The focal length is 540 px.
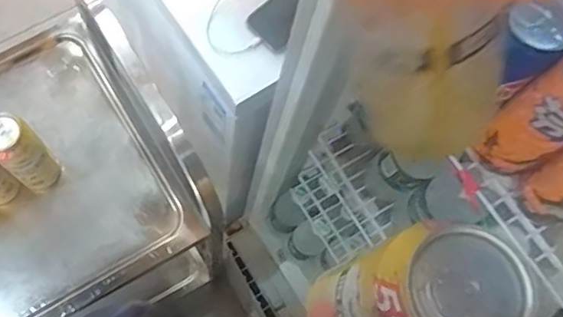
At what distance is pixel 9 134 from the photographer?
0.681 metres

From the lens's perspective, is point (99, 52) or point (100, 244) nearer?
point (100, 244)

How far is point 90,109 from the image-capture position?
878 mm

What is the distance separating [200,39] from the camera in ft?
2.644

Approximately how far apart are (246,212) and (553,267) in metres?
0.790

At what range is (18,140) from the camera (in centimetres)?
68.0

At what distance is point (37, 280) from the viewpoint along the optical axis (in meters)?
0.774

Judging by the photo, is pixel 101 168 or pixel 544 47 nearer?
pixel 544 47

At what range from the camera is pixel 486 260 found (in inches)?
9.04

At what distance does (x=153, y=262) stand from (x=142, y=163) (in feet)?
0.541

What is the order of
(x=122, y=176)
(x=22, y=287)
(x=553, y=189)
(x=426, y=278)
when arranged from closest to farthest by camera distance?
(x=426, y=278)
(x=553, y=189)
(x=22, y=287)
(x=122, y=176)

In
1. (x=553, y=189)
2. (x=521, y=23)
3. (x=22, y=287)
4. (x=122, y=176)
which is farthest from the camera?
(x=122, y=176)

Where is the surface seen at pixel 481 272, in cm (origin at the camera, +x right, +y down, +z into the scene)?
(7.9, 4.7, 22.8)

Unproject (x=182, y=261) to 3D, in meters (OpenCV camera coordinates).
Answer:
(-0.256, 0.264, 1.346)

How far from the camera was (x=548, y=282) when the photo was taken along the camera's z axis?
1.673 feet

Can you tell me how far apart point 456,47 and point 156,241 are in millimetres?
665

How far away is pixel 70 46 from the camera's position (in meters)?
0.892

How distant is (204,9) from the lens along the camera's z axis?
804 mm

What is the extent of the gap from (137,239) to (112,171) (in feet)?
0.422

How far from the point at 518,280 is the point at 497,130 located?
0.275 metres

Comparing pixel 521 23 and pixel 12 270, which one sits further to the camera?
pixel 12 270

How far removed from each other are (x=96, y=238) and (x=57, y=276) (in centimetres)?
8.3

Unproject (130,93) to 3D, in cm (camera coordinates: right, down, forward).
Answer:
(-25.5, -10.9, 88.4)
